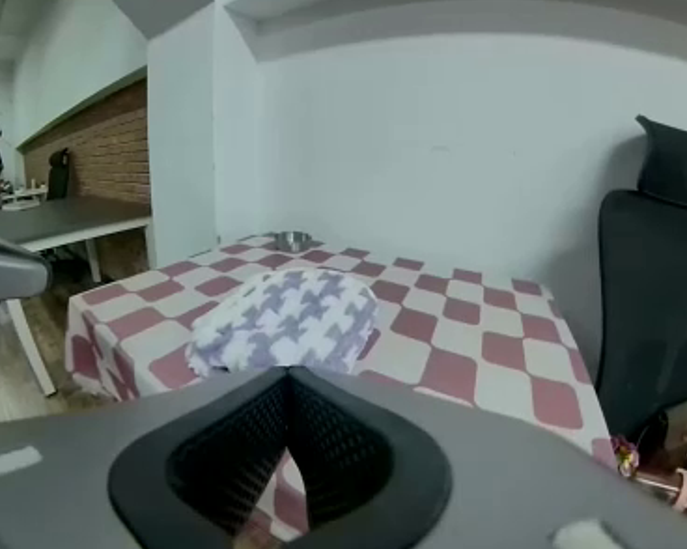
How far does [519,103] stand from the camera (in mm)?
552

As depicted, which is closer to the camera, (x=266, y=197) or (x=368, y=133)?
(x=368, y=133)

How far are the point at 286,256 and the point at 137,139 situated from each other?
127.9 centimetres

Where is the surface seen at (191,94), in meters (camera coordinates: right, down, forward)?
(-0.454, -0.553, 0.671)

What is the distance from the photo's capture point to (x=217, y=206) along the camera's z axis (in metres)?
0.773

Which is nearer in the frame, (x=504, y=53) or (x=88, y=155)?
(x=504, y=53)

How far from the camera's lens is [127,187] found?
1.316 m

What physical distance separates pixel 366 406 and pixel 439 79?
29.87 inches

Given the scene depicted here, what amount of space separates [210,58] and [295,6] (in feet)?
1.028

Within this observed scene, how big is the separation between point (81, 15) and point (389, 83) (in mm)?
2210

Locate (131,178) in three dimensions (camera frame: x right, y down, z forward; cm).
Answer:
(-122.0, -53.8, 127.7)

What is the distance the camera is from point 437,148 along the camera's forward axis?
0.662 metres

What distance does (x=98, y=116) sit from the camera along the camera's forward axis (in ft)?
4.142

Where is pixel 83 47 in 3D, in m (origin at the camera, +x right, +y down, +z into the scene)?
(-1.614, -1.425, 0.949)

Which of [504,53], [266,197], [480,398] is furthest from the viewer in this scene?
[266,197]

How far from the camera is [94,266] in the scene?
5.571ft

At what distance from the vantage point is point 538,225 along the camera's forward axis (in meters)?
0.634

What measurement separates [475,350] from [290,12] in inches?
39.49

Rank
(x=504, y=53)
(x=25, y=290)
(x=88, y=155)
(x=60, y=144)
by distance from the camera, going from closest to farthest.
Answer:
1. (x=25, y=290)
2. (x=504, y=53)
3. (x=88, y=155)
4. (x=60, y=144)

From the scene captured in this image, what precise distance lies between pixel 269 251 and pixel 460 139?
55.9cm

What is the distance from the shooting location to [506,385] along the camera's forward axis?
0.340 metres

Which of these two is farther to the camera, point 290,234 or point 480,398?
point 290,234

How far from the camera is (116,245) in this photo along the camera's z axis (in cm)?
151.7
